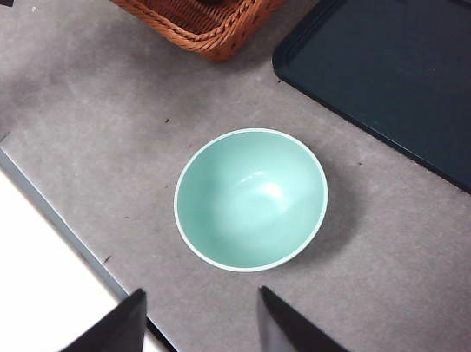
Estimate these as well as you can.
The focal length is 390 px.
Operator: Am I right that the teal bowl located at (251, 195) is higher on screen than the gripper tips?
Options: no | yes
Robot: yes
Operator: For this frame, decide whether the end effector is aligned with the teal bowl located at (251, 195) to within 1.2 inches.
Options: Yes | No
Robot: No
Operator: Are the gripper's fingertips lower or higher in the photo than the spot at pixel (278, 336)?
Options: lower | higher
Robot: higher
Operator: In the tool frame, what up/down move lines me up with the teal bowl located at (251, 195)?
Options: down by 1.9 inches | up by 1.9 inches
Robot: down by 1.9 inches
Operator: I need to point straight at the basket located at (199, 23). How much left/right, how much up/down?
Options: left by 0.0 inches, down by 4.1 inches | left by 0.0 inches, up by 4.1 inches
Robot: left by 0.0 inches, up by 4.1 inches
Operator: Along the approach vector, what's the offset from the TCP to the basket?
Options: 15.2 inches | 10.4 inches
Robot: 15.2 inches
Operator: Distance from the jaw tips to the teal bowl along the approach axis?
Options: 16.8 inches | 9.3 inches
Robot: 9.3 inches
